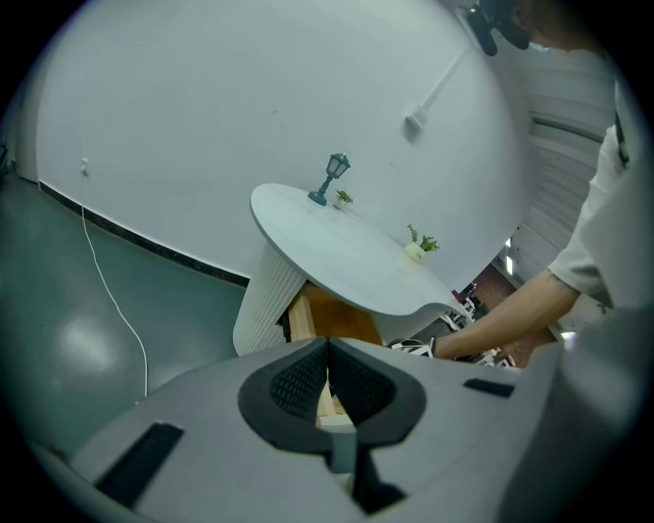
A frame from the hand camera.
[request] So how far is the point at (274,247) from the small lamp at (334,169) (centimeters)?
[reply] 40.5 cm
[request] I need to know: is the point at (440,286) over 37 cm from the camera? (Y/N)
[reply] Y
[request] Under 70 cm from the camera, the small lamp at (334,169)? (Y/N)
[reply] Y
[request] Measure the point at (393,292) to the point at (362,206), straight line. In centimeters, please.
[reply] 59.7 cm
[request] Camera-wise, the point at (285,248) or the point at (393,292), which is closer?
[reply] The point at (285,248)
[request] What distance is the point at (265,342) from the camera at (centimeters)?
[reply] 45.6 cm
